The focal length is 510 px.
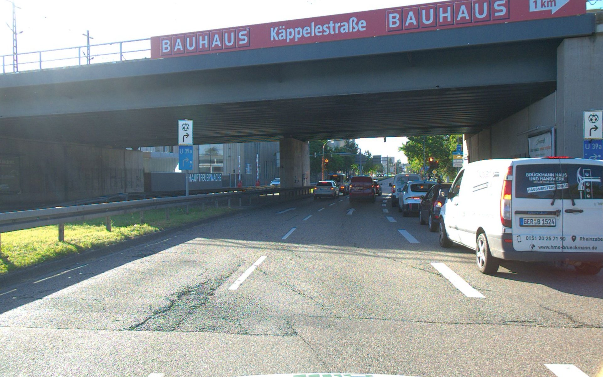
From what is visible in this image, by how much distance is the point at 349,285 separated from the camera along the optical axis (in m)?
7.05

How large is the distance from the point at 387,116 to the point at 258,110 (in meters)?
8.88

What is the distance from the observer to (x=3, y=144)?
37306mm

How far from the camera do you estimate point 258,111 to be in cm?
2883

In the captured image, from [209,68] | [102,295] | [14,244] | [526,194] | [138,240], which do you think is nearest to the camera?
[102,295]

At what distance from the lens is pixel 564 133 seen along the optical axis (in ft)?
59.9

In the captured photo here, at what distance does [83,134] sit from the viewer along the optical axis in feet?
139

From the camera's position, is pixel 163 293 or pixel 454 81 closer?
pixel 163 293

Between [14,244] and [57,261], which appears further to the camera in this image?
[14,244]

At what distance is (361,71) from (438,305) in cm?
1756

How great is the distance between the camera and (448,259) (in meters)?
9.32

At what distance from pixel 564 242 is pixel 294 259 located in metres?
4.41

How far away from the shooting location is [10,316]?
5369mm

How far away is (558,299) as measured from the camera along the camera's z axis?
640cm

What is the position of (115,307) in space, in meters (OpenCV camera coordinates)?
(-2.16, 1.32, 5.74)

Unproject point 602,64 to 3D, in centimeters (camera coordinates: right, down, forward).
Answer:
(1040, -405, 1783)

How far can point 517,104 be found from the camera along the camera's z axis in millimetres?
27863

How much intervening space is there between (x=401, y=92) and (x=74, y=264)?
17241mm

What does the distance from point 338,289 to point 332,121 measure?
28452 mm

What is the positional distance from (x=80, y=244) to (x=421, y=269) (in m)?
6.28

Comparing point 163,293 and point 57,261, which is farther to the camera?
point 57,261

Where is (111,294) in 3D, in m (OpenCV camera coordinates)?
(-2.44, 1.31, 6.37)

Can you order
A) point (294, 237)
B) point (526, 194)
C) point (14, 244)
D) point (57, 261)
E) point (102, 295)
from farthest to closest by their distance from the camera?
point (294, 237), point (14, 244), point (57, 261), point (526, 194), point (102, 295)
